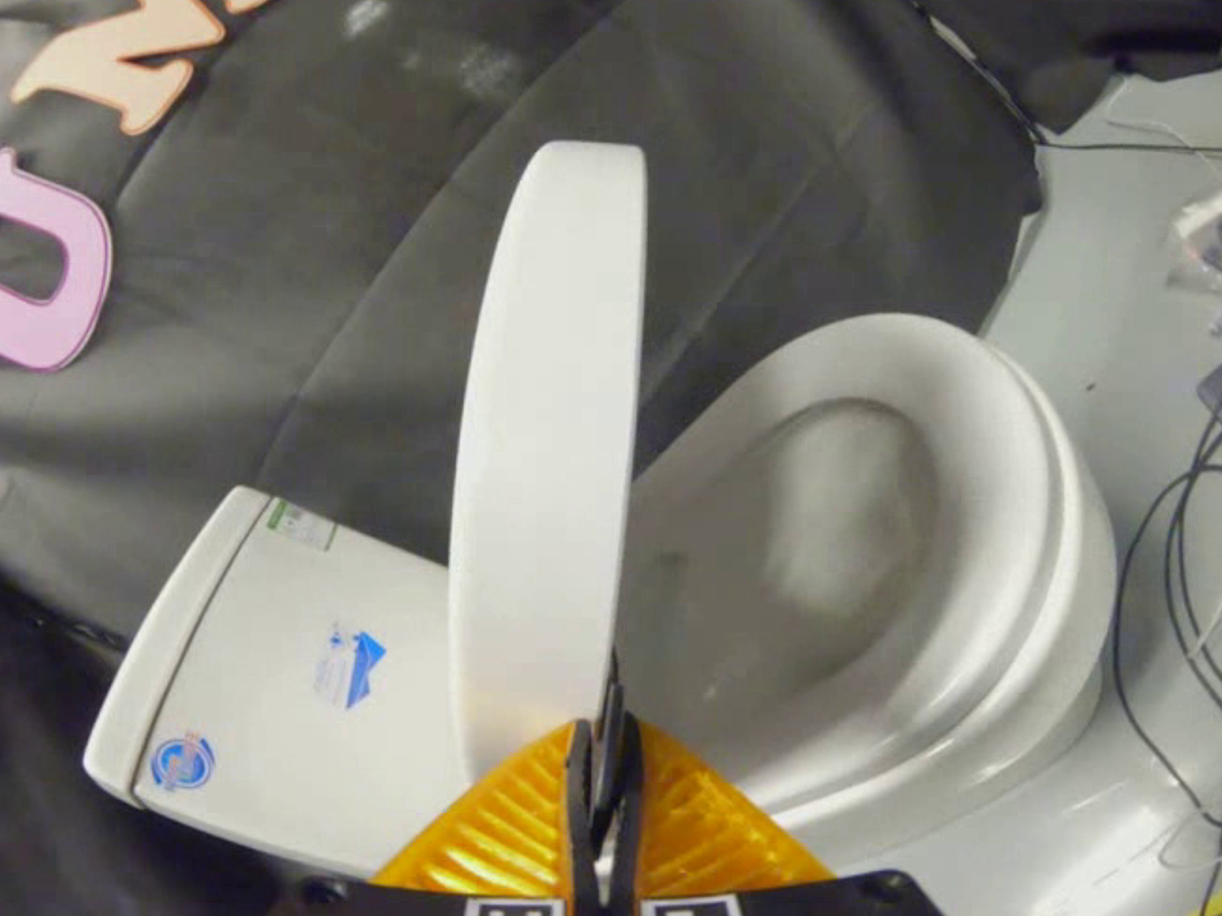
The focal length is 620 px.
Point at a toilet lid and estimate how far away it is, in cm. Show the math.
Pixel: (550, 385)
Edge pixels: (459, 453), (629, 469)
Apparent size = sqrt((629 - 459)^2 + (469 - 453)^2) = 171 px
Physical size ≈ 3.5 cm
Depth = focal length * physical size / apparent size = 620 * 3.5 / 171 = 12.7 cm
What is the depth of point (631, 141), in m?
0.591
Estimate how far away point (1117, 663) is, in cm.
38.4
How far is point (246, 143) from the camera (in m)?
0.487
